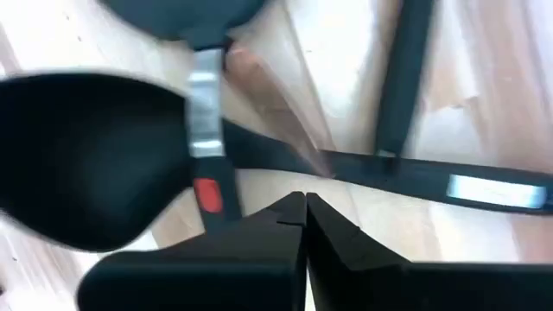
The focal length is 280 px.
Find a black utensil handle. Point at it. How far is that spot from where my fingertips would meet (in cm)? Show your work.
Where the fingertips would meet: at (303, 205), depth ≈ 10.9 cm
Black utensil handle: at (216, 189), depth ≈ 14.8 cm
Ahead = object depth − fingertip depth = 14.8 − 10.9 = 3.9 cm
Right of the fingertips ≈ -4.2 cm
Down from the fingertips ≈ -0.2 cm
Distance = √(ahead² + right² + down²) = √(3.9² + (-4.2)² + (-0.2)²) = 5.7 cm
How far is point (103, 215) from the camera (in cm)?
13.4
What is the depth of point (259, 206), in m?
0.180
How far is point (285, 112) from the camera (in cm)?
16.6
